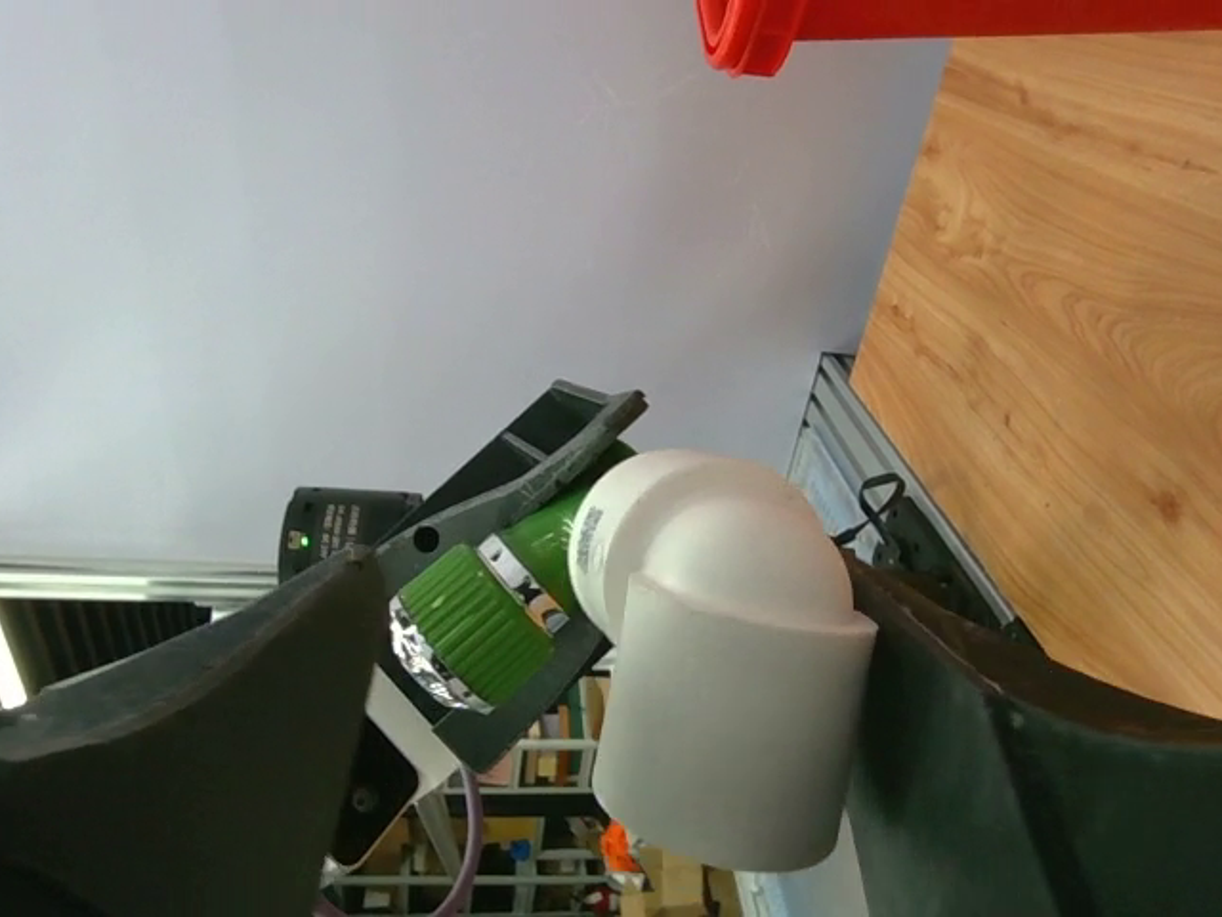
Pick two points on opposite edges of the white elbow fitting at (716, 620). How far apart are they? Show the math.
True size ~ 5.3 cm
Opposite edges: (673, 850), (746, 463)
Size in the image = sqrt((746 - 673)**2 + (850 - 463)**2) = 394 px
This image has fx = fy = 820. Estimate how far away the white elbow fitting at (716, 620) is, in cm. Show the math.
Depth = focal length * true size / size in the image = 820 * 5.3 / 394 = 11.0 cm
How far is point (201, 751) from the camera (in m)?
0.076
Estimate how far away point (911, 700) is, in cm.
9.2
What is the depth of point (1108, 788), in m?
0.055
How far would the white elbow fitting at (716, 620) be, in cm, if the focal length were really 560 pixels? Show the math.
Depth = focal length * true size / size in the image = 560 * 5.3 / 394 = 7.5 cm
